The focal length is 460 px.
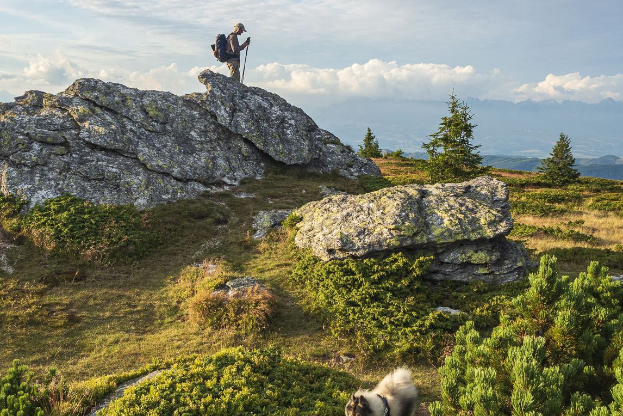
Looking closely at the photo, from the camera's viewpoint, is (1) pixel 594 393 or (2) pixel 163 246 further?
(2) pixel 163 246

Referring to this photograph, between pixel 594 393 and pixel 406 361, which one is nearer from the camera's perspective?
pixel 594 393

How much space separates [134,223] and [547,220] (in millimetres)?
21838

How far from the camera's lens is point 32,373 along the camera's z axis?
343 inches

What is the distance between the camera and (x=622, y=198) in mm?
40114

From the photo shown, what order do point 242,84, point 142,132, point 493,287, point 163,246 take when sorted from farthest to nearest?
point 242,84 → point 142,132 → point 163,246 → point 493,287

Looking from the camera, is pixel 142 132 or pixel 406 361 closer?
pixel 406 361

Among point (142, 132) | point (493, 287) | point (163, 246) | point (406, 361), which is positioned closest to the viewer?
point (406, 361)

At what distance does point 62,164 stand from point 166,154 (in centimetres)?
503

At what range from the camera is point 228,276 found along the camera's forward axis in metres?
15.0

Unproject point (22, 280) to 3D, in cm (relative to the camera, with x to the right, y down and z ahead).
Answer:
(-998, 247, 1434)

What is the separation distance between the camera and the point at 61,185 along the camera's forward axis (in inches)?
746

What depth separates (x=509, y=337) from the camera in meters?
6.18

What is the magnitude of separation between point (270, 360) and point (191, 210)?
12410mm

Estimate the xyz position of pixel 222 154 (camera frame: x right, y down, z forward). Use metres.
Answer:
(-5.06, -2.91, 25.07)

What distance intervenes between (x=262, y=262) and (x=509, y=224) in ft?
27.6

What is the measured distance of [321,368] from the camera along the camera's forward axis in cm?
989

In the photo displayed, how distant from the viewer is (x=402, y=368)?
331 inches

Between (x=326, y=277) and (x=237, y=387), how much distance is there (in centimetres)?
653

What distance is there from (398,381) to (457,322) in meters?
5.04

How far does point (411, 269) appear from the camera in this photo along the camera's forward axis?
14416 mm

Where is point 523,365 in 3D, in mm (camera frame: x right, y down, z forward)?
(2214, 1690, 5100)

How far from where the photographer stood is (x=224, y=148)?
1005 inches
